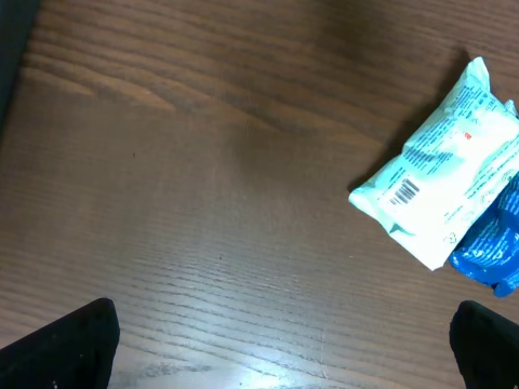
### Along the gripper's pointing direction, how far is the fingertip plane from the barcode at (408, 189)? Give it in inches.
6 in

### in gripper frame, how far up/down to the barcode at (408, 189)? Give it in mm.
30 mm down

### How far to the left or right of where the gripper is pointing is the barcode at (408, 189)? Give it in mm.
86 mm right

